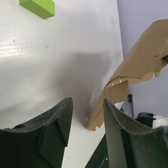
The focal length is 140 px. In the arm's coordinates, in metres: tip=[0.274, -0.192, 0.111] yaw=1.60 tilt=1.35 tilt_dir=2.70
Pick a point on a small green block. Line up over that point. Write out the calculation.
Small green block: pixel (38, 7)
Spot straight below the gripper: (21, 101)
Gap right in the picture ≈ -0.003 m
Gap up in the picture ≈ 0.145 m
Picture right, in the arm's axes = (cos(yaw), sin(yaw)) = (cos(1.60), sin(1.60)) = (-0.029, 1.000)
Picture up, in the arm's axes = (-sin(yaw), cos(yaw)) = (-1.000, -0.029)
Move = gap right × picture right + gap up × picture up = -0.003 × (-0.029, 1.000) + 0.145 × (-1.000, -0.029) = (-0.145, -0.007) m
Target = tip + move = (0.274, -0.192) + (-0.145, -0.007) = (0.129, -0.199) m
Distance to move = √((-0.145)² + (-0.007)²) = 0.145 m
Lined up before moving (within 0.02 m)? 0.145 ≥ 0.02, so no
